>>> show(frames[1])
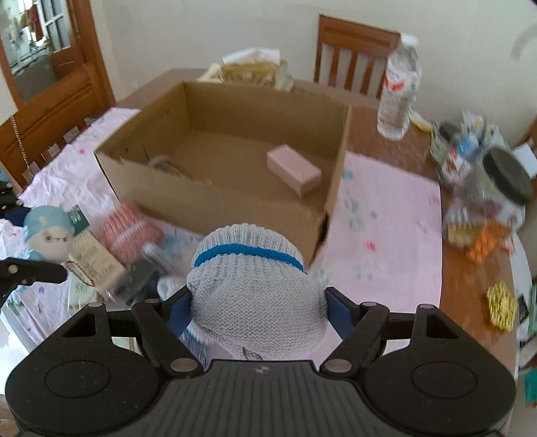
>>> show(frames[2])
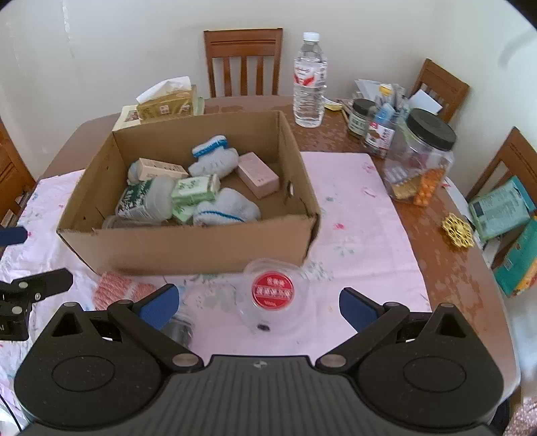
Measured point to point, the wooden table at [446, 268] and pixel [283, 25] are 123.3 centimetres apart.
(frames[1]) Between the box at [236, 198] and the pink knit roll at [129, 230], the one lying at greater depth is the pink knit roll.
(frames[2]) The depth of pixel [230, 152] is 37.7 centimetres.
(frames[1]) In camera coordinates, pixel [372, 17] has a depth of 86.1 centimetres.
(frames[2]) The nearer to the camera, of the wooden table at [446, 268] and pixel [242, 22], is the wooden table at [446, 268].
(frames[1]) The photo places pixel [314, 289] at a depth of 12.1 centimetres.
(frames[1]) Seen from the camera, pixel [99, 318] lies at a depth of 6.9 centimetres.
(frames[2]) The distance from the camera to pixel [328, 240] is 33.6 centimetres.
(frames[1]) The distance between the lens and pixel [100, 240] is 28.6 centimetres.
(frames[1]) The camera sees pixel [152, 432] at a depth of 3.1 centimetres.
